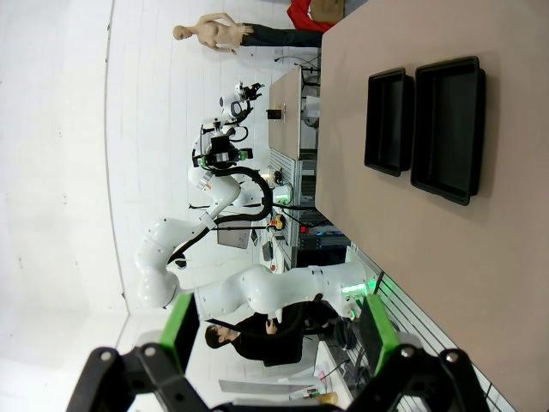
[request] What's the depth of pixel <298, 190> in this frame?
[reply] 199.6 centimetres or so.
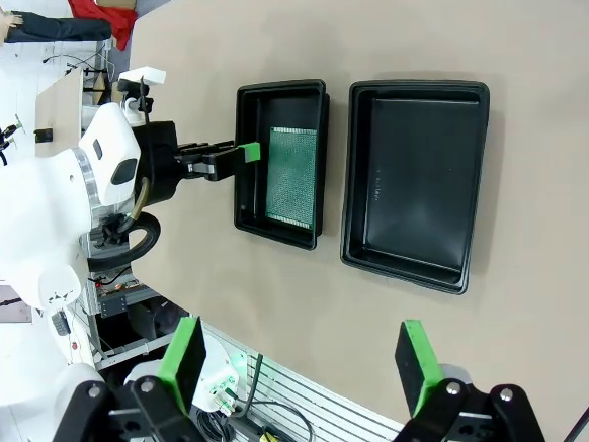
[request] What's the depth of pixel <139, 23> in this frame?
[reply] 65.8 centimetres or so.
